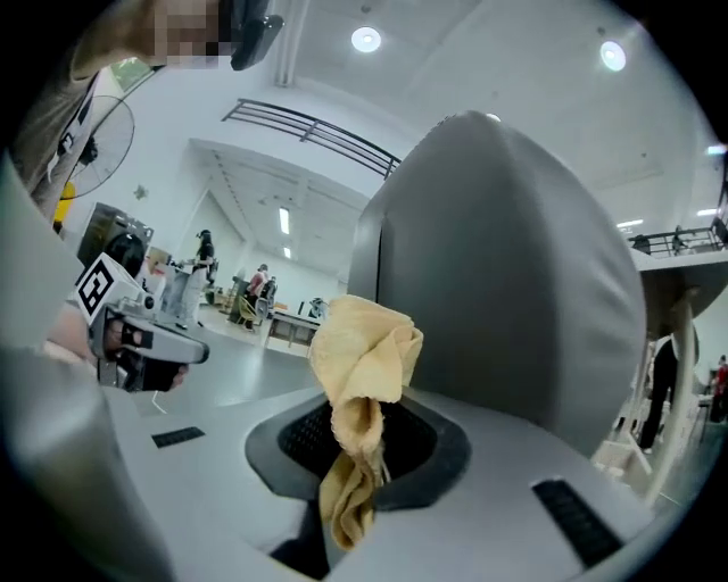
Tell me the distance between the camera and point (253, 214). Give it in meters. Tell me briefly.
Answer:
Depth: 4.06m.
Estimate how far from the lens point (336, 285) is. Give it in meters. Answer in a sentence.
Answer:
That's 7.12m.
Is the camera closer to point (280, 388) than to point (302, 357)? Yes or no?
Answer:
Yes.
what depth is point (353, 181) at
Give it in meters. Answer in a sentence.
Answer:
The camera is 2.19m from point (353, 181).
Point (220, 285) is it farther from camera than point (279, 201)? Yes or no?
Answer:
Yes.
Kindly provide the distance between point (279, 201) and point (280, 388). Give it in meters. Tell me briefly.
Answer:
~3.62m
